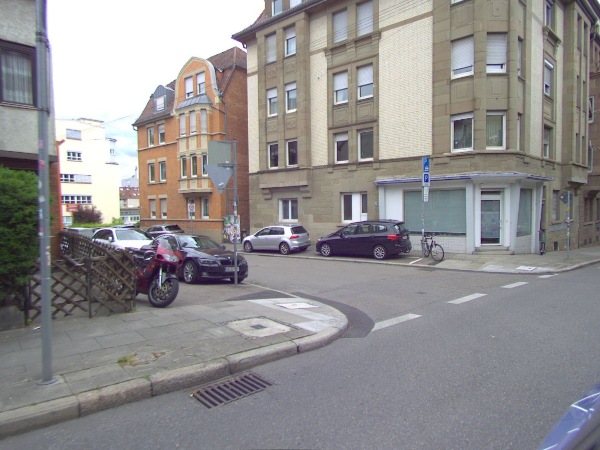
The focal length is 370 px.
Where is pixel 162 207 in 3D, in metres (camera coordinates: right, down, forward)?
(-12.13, -1.50, 32.18)

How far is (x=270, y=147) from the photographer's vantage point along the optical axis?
23655 millimetres

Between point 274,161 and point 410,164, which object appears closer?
point 410,164

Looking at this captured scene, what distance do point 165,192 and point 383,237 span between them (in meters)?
21.8

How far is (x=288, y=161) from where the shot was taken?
22751mm

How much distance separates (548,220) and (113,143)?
7965cm

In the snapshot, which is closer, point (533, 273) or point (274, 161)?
point (533, 273)

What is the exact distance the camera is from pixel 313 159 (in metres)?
21.9

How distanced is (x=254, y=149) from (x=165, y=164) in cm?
1044

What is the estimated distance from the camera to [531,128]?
1772cm

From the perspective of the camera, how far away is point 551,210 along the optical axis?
2028cm

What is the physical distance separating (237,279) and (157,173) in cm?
2546

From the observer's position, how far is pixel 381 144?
1930 cm

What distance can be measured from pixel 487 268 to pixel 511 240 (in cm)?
466

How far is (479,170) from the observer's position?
16653 mm

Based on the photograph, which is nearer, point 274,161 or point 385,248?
point 385,248

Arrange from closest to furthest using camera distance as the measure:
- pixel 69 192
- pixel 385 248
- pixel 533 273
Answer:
pixel 533 273
pixel 385 248
pixel 69 192

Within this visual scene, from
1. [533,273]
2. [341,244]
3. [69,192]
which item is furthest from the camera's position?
[69,192]

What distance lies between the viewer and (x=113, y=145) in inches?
3048

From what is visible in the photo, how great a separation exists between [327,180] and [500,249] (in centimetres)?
928

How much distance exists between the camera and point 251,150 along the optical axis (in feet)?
81.9

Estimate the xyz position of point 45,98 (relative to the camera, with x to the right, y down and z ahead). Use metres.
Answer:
(-2.30, -1.10, 3.25)

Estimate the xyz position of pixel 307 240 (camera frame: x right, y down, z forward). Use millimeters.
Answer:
(384, 815, 19695)
